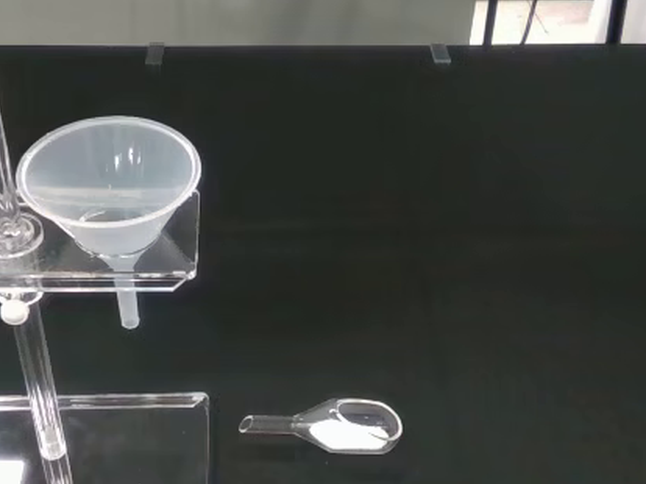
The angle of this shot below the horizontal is 39 deg.
